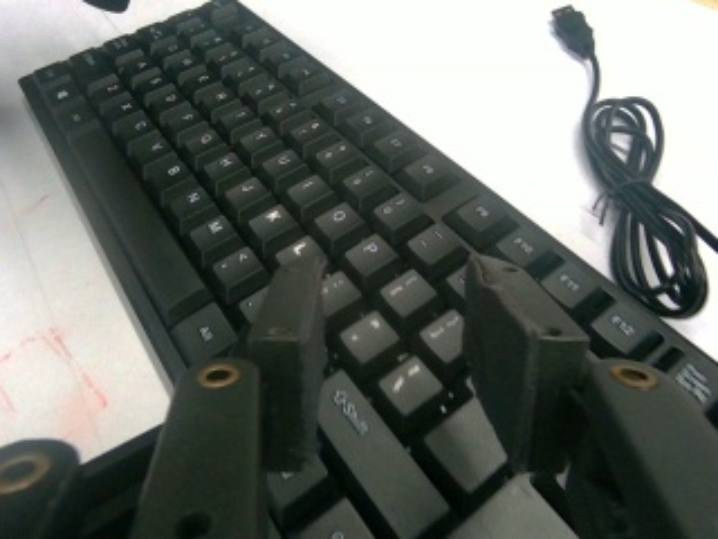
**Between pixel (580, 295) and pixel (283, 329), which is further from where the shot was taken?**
pixel (580, 295)

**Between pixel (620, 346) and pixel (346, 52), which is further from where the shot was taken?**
pixel (346, 52)

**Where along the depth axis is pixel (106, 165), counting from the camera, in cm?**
19.9 cm

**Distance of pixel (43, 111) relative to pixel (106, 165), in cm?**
6.3 cm

